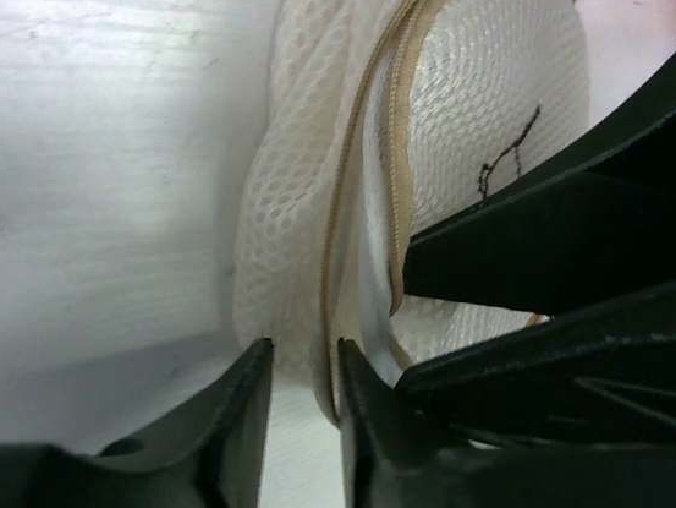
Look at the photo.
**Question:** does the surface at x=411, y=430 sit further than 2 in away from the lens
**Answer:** Yes.

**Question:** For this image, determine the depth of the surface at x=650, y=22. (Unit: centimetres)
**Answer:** Roughly 28.7 cm.

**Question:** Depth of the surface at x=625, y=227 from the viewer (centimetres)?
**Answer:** Roughly 13.1 cm.

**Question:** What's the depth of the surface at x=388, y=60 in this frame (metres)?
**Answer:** Roughly 0.122 m.

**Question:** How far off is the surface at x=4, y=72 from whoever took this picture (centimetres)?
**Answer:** Roughly 10.4 cm.

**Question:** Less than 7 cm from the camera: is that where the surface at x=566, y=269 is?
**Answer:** No.

